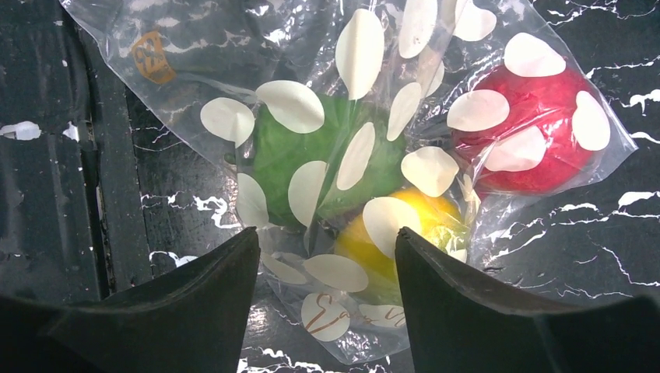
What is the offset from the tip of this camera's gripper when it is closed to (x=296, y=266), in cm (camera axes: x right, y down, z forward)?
(-1.4, 1.7, 0.9)

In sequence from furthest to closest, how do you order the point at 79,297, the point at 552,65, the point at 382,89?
the point at 79,297 → the point at 552,65 → the point at 382,89

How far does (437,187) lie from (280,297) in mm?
123

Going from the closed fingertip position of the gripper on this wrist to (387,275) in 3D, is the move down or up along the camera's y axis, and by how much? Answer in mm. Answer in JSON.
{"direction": "down", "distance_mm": 19}

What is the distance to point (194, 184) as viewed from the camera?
8.89 inches

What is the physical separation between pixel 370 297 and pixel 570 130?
123mm

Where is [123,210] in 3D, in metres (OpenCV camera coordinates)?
(-0.140, 0.014, 0.226)

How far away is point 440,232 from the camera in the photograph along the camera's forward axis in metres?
0.151

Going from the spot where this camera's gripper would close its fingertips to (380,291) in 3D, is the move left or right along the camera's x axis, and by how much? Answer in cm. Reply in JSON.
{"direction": "right", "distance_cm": 2.5}

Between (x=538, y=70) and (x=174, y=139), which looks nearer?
(x=538, y=70)

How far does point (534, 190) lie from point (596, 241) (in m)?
0.107

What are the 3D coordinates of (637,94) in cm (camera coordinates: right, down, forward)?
(21.8, -6.8, 23.8)

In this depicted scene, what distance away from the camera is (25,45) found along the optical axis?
0.735ft

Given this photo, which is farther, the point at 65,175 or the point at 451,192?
the point at 65,175

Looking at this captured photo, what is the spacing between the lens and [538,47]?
6.63 inches

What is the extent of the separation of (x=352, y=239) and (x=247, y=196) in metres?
0.053

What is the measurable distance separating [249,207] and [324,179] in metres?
0.043

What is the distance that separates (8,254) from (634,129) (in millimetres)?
439

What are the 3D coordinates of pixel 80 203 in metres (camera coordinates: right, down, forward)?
(-0.169, 0.009, 0.226)

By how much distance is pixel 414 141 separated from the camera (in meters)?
0.165

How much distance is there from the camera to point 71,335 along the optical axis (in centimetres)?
4.7

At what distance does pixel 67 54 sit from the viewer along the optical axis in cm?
22.6

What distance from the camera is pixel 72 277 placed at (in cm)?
22.5

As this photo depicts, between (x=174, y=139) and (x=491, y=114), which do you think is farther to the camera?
(x=174, y=139)

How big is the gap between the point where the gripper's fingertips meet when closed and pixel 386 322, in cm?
5.9

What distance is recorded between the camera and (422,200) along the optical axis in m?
0.153

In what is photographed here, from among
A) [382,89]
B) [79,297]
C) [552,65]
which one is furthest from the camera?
[79,297]
